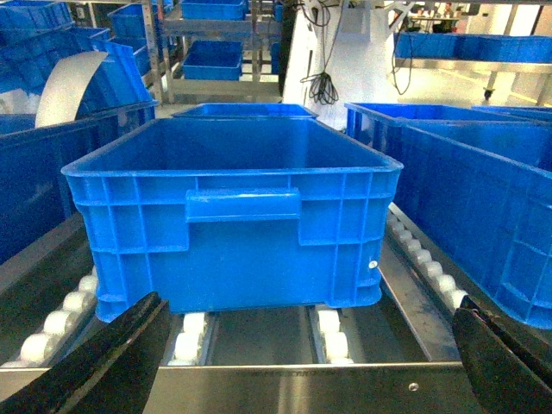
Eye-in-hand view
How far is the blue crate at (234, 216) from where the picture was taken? about 0.310 metres
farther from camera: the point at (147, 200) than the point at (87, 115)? no
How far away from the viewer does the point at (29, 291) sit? about 0.410 metres
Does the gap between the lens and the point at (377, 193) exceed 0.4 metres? no
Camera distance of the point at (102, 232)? about 0.319 metres
